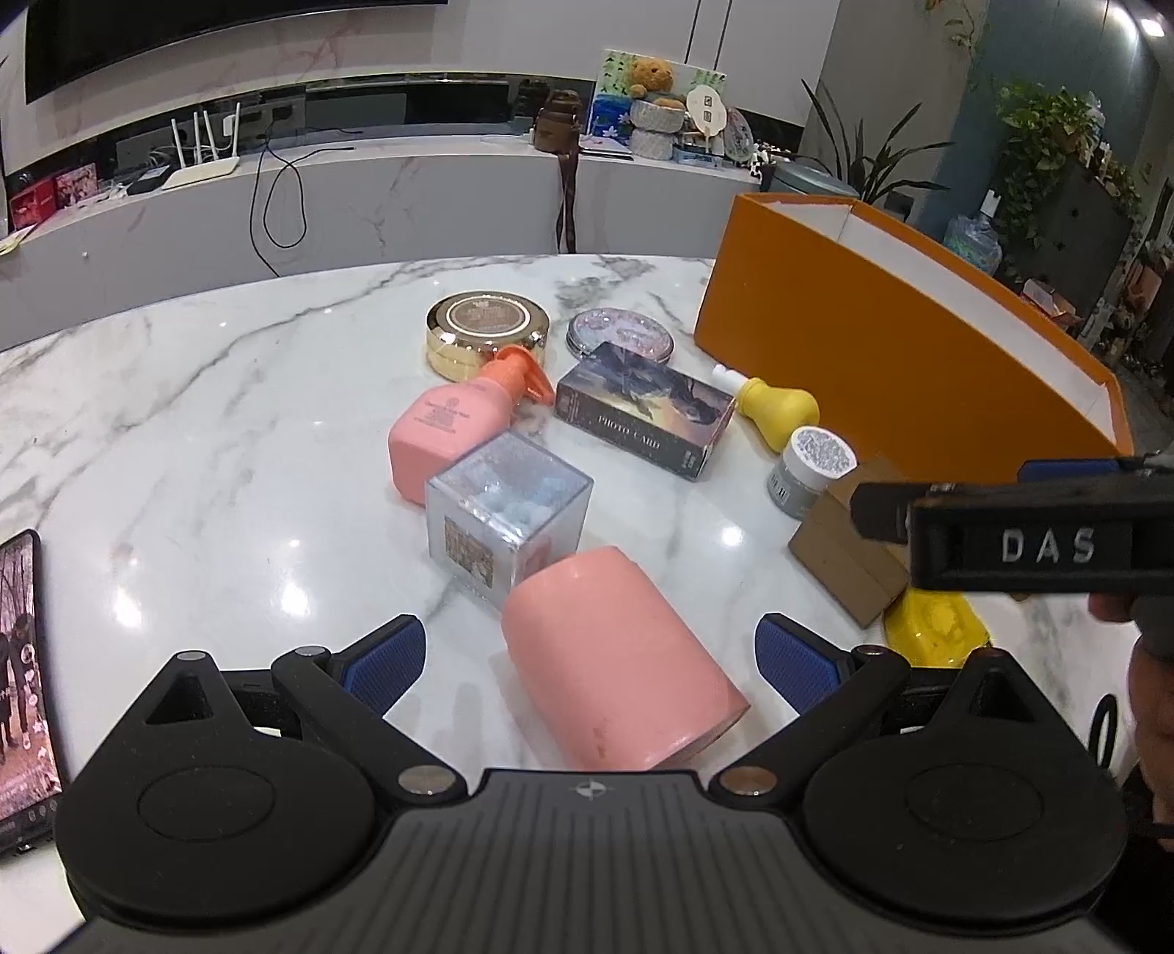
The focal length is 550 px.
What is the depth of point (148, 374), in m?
0.27
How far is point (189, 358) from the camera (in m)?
0.29
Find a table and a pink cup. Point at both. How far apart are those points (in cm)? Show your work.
Table: at (183, 441), depth ≈ 24.0 cm
Pink cup: at (619, 661), depth ≈ 14.5 cm
Gap across the image ≈ 24.3 cm
Depth gap = 24.0 - 14.5 = 9.5 cm
Distance = √(gap across the image² + depth gap²) = √(24.3² + 9.5²) = 26.1 cm
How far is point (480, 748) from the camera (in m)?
0.17
